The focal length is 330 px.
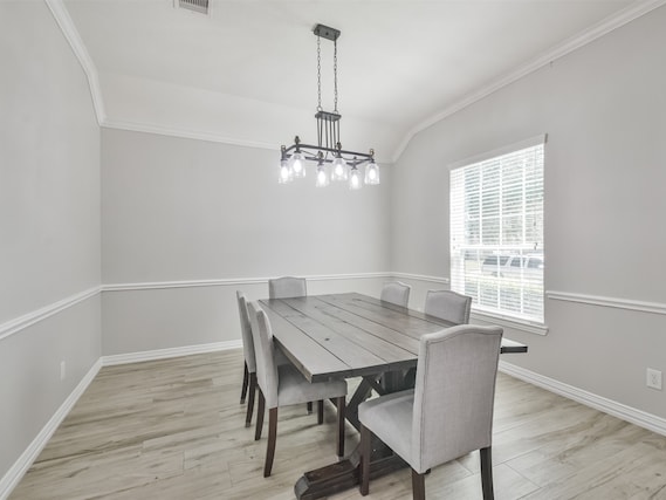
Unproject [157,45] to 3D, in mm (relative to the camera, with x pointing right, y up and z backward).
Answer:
(-1447, 1694, -2744)

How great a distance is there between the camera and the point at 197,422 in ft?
7.84

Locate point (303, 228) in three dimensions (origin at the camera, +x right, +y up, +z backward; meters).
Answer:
(-0.39, 0.29, -4.47)

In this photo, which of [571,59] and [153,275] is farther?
[153,275]

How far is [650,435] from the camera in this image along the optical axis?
2.11 metres

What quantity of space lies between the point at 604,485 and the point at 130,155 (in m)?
4.69

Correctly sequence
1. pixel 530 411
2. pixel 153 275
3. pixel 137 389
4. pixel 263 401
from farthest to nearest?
pixel 153 275, pixel 137 389, pixel 530 411, pixel 263 401

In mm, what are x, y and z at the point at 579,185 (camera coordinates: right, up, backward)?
(1998, 521, -2574)

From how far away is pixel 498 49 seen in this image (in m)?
2.73

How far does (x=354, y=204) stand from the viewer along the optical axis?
189 inches

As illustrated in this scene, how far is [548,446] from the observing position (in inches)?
78.7

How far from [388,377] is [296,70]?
9.21ft

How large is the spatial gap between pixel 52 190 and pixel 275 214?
232 centimetres

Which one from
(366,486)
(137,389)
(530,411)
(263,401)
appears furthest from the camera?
(137,389)

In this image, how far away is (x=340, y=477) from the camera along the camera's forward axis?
5.48 ft

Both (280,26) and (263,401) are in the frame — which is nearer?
(263,401)

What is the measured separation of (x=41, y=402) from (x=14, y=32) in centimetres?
213

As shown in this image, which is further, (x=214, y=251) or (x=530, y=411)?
(x=214, y=251)

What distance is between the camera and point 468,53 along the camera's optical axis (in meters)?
2.78

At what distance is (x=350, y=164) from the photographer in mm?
2543

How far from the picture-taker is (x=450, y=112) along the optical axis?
3.86m

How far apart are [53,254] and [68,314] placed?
1.87 ft

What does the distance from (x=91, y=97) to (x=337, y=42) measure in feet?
7.82
